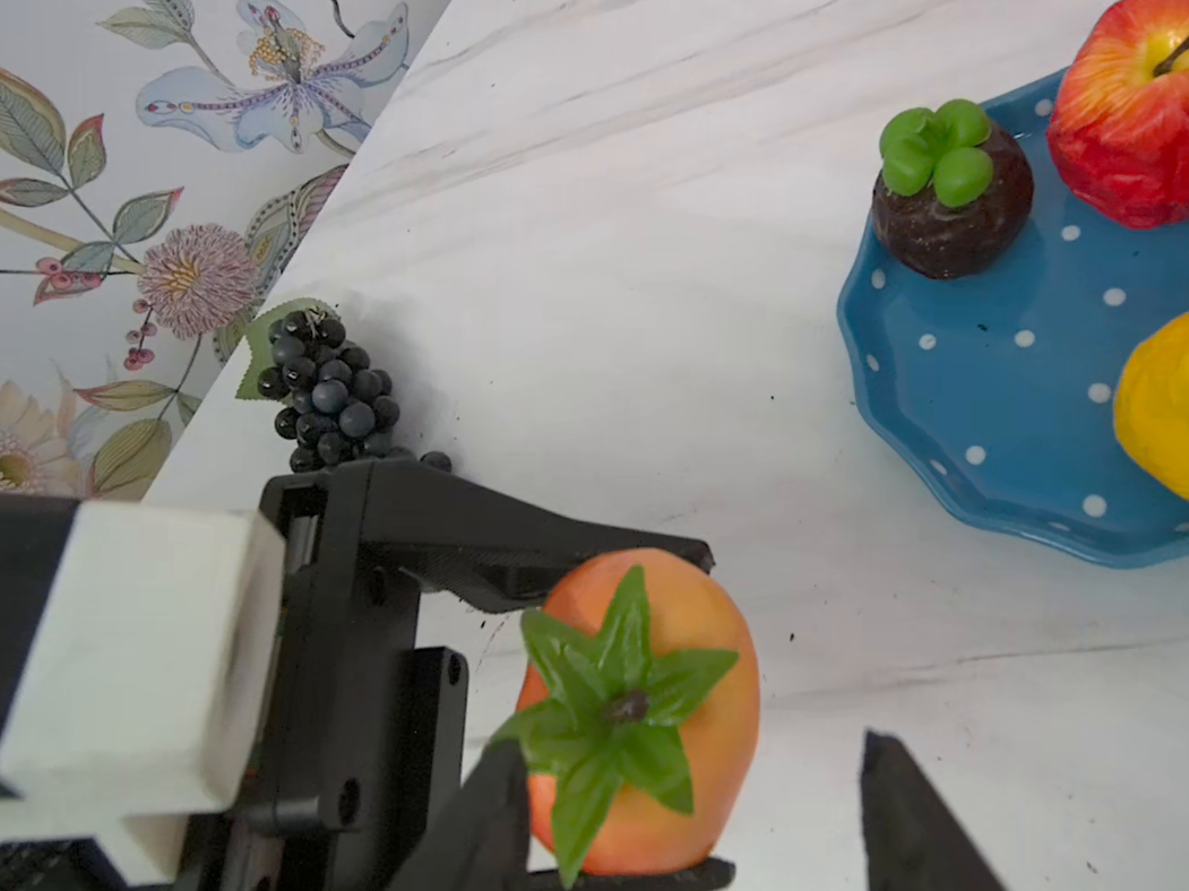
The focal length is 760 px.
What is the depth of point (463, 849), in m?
0.07
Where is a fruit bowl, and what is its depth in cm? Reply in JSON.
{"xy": [992, 354], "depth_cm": 30.7}
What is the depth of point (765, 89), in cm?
44.7
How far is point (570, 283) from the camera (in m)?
0.45
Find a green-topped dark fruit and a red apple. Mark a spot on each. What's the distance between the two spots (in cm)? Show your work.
Green-topped dark fruit: at (955, 184), depth: about 28.1 cm
Red apple: at (1173, 86), depth: about 24.6 cm
Gap in the image plane: about 6.3 cm
Depth gap = 28.1 - 24.6 = 3.5 cm
Straight-line distance = sqrt(gap in the image plane^2 + depth gap^2) = sqrt(6.3^2 + 3.5^2) = 7.2 cm
